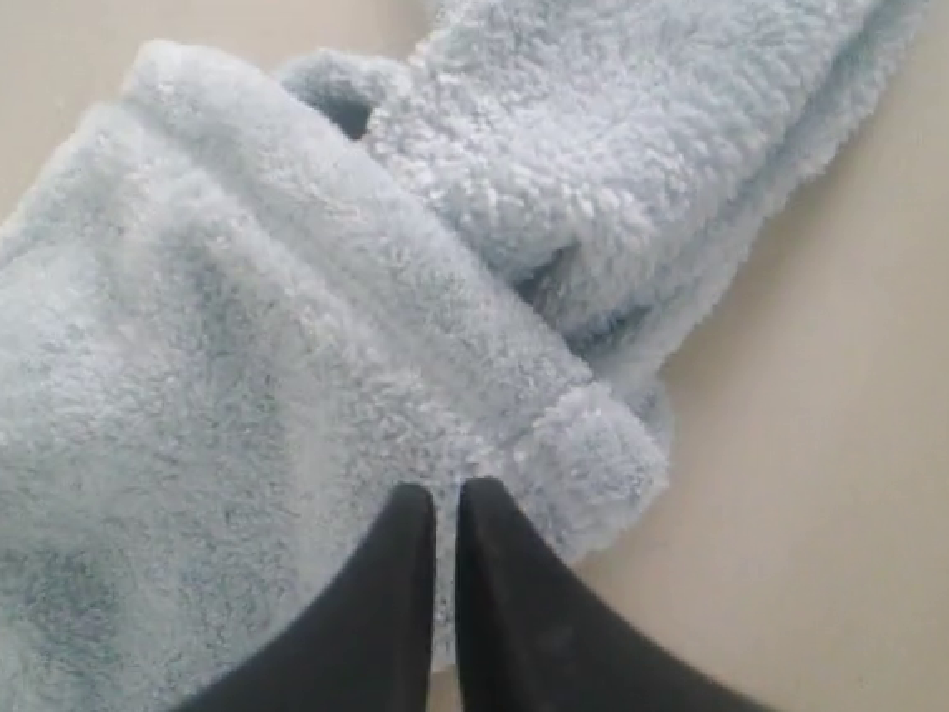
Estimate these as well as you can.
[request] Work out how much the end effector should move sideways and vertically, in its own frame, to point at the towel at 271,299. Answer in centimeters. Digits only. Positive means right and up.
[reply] [-3.4, 2.9]
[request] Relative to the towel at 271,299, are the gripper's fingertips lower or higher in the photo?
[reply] Lower.
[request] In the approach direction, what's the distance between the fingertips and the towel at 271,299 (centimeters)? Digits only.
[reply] 4.5
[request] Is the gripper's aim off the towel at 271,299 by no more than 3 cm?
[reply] Nope.
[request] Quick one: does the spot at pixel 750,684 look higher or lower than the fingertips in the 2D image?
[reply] Lower.
